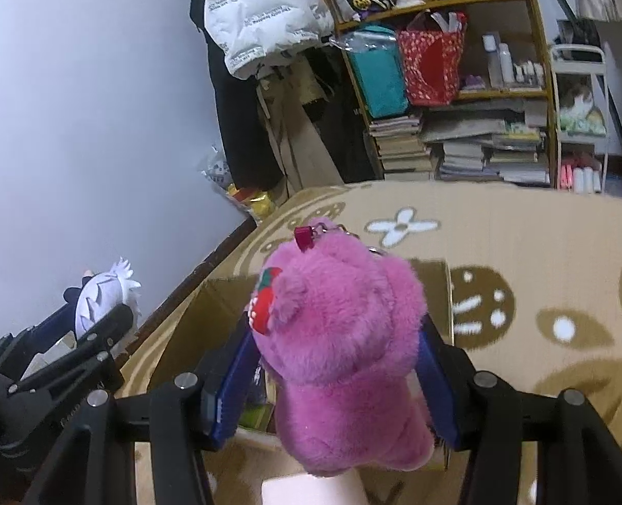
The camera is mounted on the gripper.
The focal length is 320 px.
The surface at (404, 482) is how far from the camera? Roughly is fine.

about 21 centimeters

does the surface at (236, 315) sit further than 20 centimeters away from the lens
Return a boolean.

true

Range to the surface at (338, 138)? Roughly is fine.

about 120 centimeters

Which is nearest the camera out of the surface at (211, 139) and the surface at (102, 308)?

the surface at (102, 308)

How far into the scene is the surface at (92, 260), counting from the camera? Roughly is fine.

about 97 centimeters

